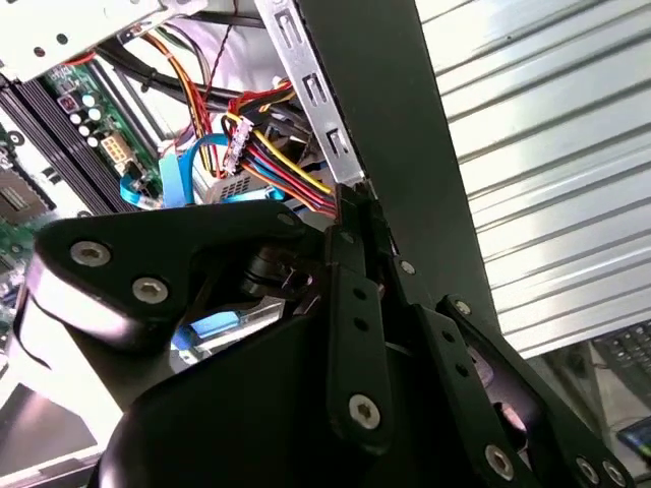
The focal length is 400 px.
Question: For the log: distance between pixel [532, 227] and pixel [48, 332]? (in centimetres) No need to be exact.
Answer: 41 centimetres

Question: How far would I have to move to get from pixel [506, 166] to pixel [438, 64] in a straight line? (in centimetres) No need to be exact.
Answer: 11 centimetres

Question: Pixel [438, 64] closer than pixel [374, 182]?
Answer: No

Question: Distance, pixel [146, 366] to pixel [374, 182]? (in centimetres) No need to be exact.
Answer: 12 centimetres

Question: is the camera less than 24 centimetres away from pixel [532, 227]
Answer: No

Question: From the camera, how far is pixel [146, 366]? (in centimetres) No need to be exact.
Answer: 7 centimetres

